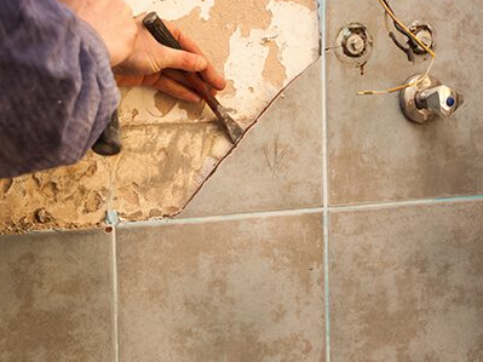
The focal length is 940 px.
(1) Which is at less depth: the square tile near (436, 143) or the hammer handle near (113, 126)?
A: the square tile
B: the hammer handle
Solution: B
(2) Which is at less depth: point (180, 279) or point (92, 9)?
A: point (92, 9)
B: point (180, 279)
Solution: A
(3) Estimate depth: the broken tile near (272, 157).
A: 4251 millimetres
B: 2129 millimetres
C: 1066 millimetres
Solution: C
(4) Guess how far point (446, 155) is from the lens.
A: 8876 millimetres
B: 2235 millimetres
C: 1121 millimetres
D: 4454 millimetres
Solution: C
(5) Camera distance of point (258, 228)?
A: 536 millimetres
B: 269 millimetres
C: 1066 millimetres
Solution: C
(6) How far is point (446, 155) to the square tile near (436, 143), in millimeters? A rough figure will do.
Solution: 19 millimetres
